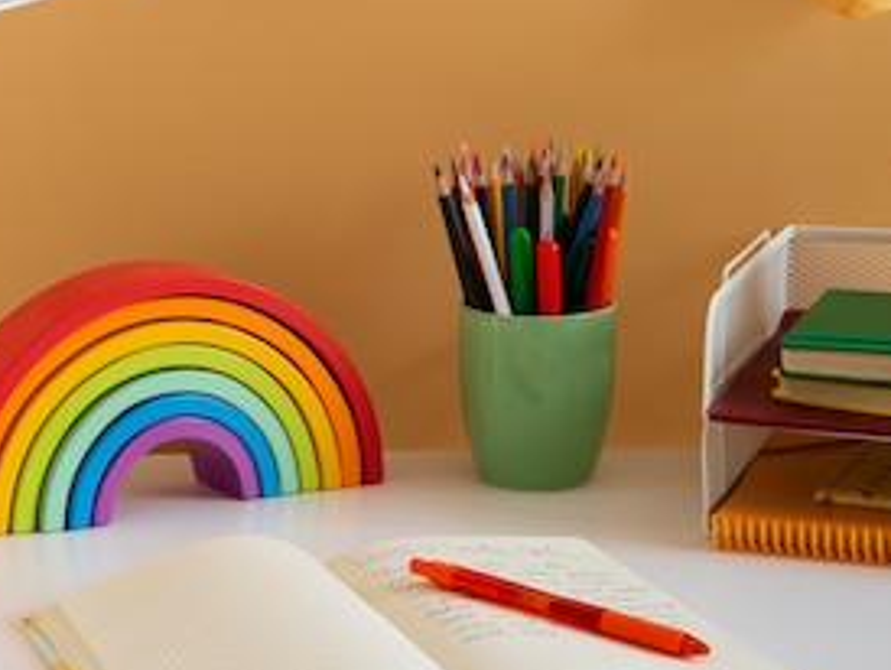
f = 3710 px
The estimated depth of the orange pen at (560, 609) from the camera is 161 centimeters.
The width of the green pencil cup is 7 centimeters.
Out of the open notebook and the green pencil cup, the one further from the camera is the green pencil cup.
